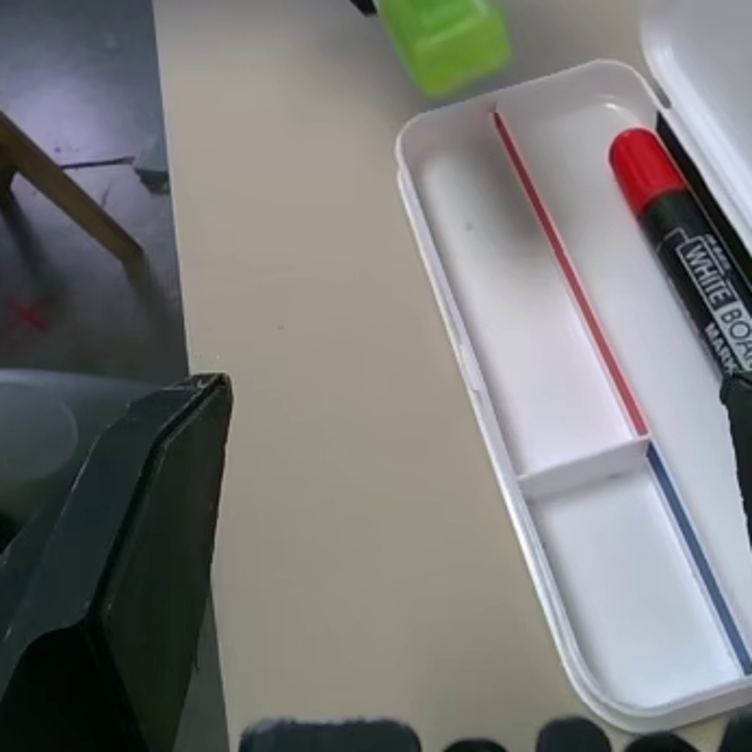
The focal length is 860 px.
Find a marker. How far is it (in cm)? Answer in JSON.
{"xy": [722, 310], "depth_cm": 22.2}
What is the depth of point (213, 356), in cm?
27.0
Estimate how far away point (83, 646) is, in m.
0.075
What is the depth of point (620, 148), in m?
0.262
